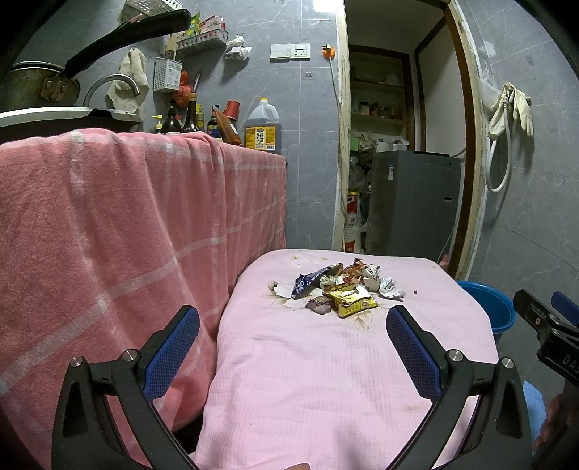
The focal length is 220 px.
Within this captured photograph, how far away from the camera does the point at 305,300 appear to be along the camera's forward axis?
0.345 metres

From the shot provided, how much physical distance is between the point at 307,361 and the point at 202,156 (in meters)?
0.266

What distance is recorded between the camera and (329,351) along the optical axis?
24.7cm

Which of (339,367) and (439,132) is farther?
(439,132)

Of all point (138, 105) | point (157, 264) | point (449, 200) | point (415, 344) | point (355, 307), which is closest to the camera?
point (415, 344)

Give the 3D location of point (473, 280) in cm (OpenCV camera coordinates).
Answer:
(99.1, 19.8, 88.8)

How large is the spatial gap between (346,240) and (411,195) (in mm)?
760

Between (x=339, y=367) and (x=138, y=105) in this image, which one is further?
(x=138, y=105)

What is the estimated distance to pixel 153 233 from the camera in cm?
15.3

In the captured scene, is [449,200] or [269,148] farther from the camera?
[449,200]

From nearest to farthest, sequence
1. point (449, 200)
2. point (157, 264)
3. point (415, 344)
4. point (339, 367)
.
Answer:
point (415, 344), point (157, 264), point (339, 367), point (449, 200)

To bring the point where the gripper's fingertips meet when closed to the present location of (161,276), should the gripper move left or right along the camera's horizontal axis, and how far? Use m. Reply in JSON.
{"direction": "left", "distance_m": 0.109}

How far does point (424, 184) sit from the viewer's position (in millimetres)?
1131

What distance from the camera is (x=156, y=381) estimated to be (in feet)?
0.194

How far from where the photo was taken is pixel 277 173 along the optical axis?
0.645m

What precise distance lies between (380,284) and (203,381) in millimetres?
301

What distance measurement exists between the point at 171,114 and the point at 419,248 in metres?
1.520

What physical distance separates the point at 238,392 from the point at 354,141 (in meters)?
2.043

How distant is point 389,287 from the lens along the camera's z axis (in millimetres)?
347

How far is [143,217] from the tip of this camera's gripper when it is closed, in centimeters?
12.3

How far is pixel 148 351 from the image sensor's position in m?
0.066

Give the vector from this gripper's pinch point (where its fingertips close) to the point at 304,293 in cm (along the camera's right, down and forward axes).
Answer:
(2.3, 4.8, 22.7)

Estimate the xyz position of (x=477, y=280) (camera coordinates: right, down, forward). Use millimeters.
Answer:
(1019, 204, 882)

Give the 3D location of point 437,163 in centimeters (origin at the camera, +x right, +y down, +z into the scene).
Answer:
(90.3, -48.9, 108.2)

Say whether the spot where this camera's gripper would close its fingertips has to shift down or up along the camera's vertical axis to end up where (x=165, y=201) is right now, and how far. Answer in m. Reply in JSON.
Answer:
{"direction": "up", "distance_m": 0.074}

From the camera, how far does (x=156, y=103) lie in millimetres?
666

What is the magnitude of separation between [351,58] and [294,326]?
2.484 m
